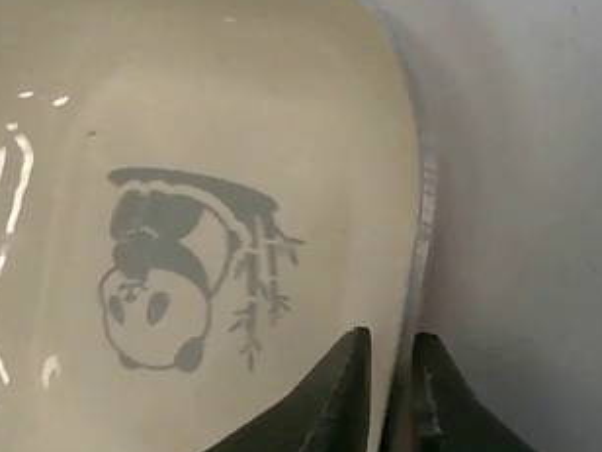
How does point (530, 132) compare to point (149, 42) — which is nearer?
point (530, 132)

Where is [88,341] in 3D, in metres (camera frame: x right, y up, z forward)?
(-0.052, -0.029, 0.200)

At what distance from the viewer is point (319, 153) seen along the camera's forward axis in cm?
16.8

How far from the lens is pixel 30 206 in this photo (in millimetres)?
211

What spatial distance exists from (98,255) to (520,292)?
110mm

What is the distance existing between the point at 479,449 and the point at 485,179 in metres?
0.07

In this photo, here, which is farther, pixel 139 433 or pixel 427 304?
pixel 139 433

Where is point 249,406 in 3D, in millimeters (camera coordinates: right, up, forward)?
(-11, -41, 174)

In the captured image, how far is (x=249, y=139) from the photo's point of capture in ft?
0.58

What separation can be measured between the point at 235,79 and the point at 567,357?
98mm

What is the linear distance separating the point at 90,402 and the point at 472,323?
0.10 metres

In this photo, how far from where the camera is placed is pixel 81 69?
203 mm

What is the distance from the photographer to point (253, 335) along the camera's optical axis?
0.572 ft

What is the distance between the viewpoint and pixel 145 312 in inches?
7.53

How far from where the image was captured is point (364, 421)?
0.438 feet

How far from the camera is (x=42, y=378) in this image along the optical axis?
0.678 ft

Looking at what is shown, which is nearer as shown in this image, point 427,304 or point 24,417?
point 427,304

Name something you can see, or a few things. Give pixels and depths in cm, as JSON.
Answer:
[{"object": "pale yellow panda dish", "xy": [112, 177], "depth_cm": 19.9}]
